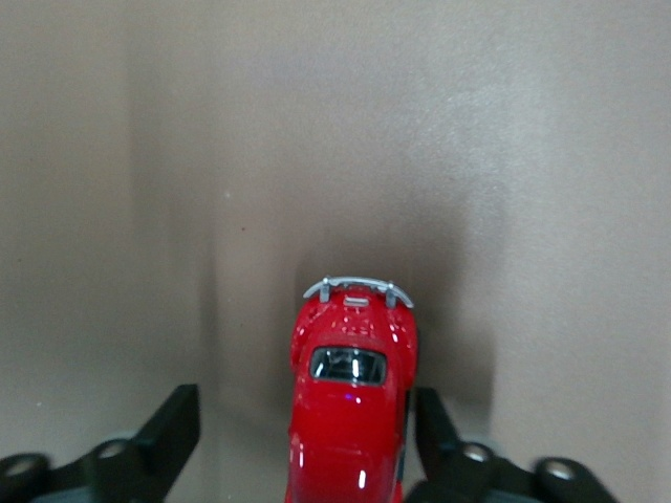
What's the left-right separation from the fingertips to the toy @ 351,419? Answer in a sentence. Answer: To line the gripper up with the toy @ 351,419, it needs to move 0.6 inches right.
